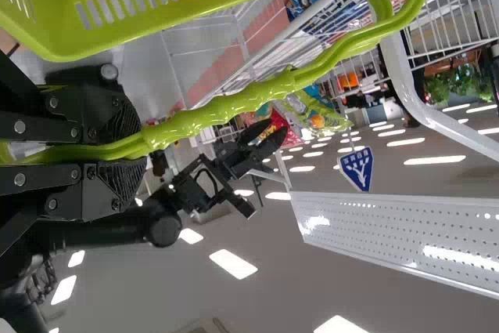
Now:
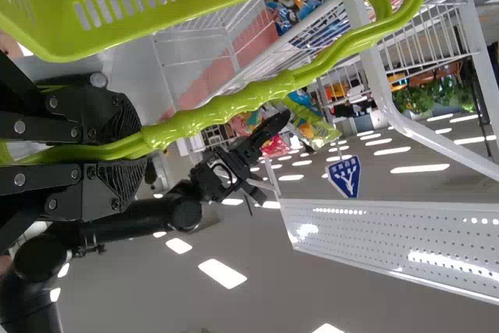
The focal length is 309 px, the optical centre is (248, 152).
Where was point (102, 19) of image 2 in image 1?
moved
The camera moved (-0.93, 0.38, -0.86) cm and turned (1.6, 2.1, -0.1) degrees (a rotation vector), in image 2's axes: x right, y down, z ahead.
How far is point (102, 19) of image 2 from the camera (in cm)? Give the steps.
Match in image 1: it moved, so can't triangulate
Depth: about 37.6 cm
